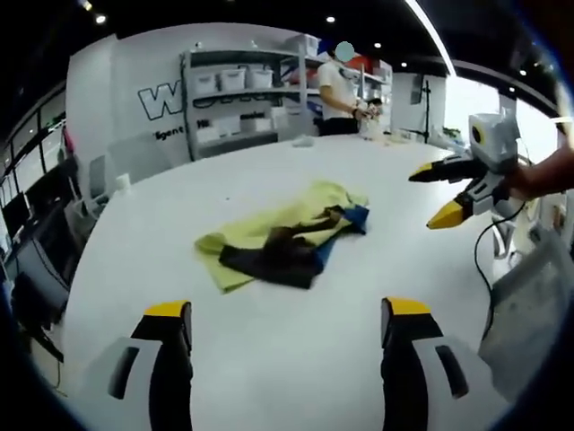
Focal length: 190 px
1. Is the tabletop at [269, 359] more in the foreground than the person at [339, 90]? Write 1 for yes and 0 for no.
1
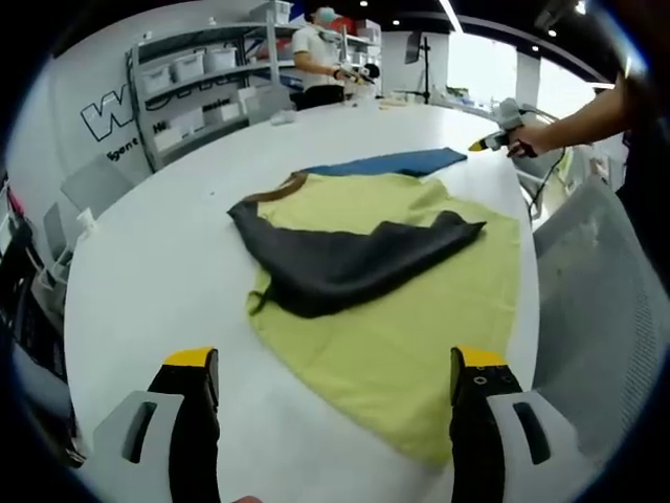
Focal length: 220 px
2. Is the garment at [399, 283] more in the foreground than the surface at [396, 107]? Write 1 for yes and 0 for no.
1
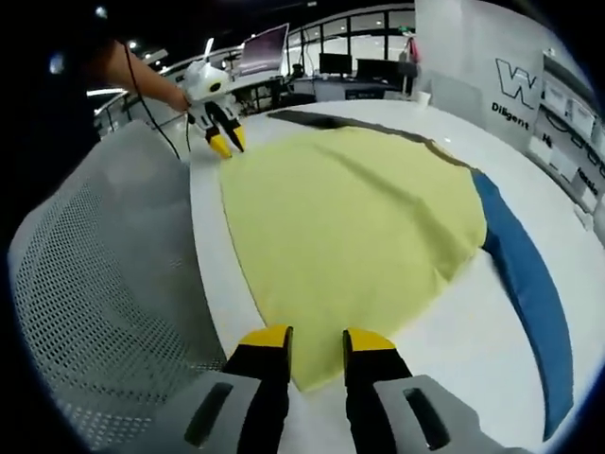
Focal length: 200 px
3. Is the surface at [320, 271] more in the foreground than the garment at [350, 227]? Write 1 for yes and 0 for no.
1
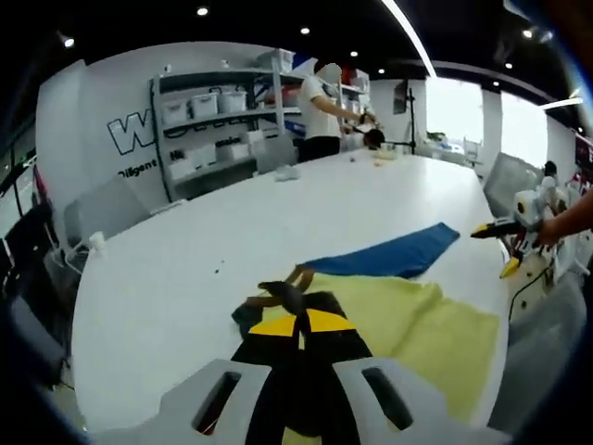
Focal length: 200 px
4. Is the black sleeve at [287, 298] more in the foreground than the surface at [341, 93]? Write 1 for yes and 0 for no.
1
